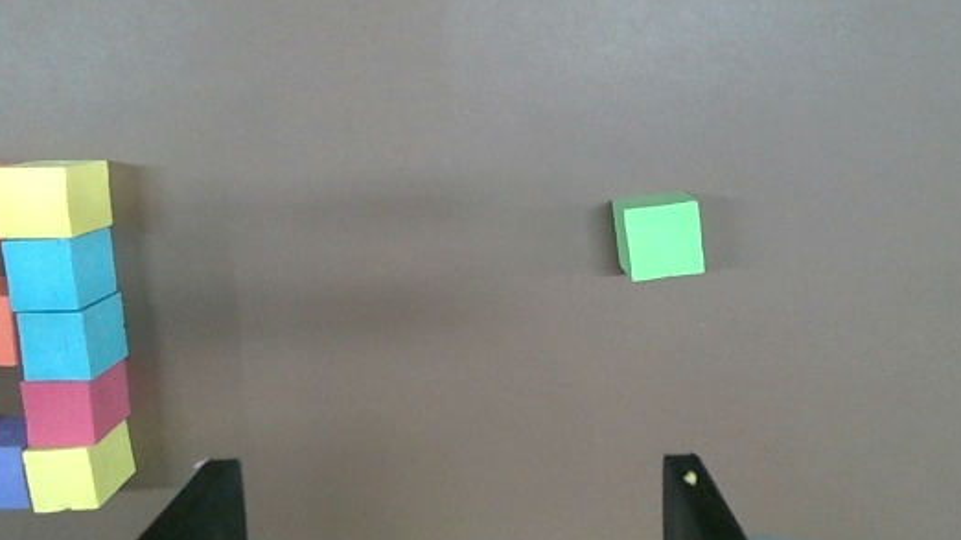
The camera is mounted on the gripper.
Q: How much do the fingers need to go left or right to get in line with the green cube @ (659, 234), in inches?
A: right: 5.5 inches
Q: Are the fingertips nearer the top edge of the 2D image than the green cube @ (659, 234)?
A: no
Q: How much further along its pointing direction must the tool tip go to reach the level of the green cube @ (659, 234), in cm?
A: around 40.1 centimeters
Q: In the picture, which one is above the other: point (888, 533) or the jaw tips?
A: the jaw tips
